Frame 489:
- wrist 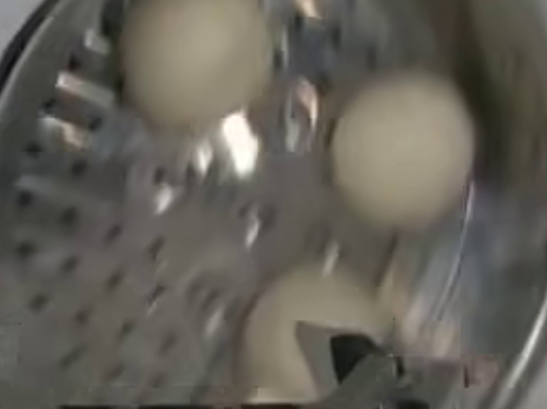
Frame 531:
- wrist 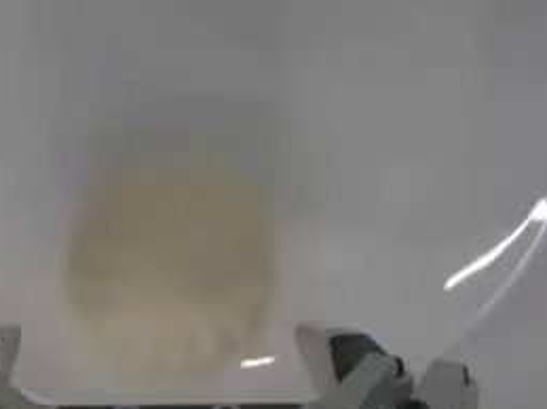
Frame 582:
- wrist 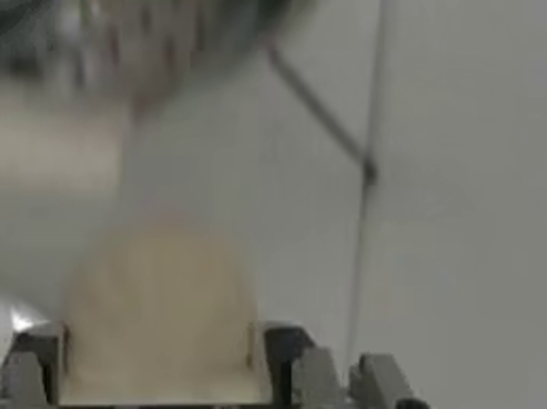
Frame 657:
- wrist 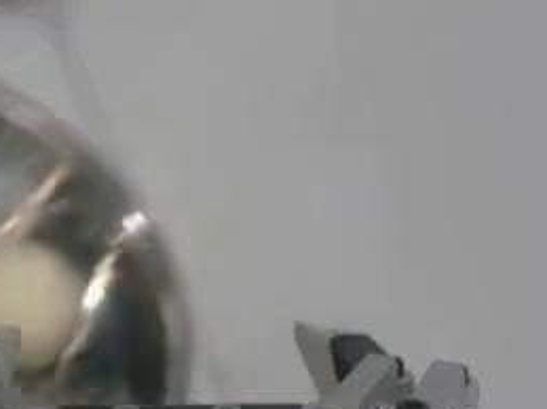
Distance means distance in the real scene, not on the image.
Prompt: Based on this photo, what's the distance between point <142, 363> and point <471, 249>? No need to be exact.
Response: about 0.25 m

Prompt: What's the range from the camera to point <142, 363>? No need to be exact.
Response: about 0.38 m

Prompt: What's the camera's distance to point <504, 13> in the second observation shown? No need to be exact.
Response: about 0.30 m

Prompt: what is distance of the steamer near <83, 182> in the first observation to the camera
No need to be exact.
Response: about 0.33 m

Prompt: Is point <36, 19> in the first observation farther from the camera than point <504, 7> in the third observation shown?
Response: no

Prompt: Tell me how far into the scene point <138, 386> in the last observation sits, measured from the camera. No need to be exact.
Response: about 0.37 m

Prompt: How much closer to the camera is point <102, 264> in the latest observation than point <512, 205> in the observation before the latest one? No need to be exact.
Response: 0.29 m

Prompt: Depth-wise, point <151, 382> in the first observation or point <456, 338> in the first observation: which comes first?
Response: point <151, 382> in the first observation

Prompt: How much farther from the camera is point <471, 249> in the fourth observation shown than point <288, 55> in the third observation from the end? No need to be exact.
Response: 0.24 m

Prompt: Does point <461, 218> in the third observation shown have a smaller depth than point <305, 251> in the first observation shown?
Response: no

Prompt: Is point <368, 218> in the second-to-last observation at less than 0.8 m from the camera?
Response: yes

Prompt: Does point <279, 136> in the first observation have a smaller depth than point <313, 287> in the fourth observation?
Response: yes

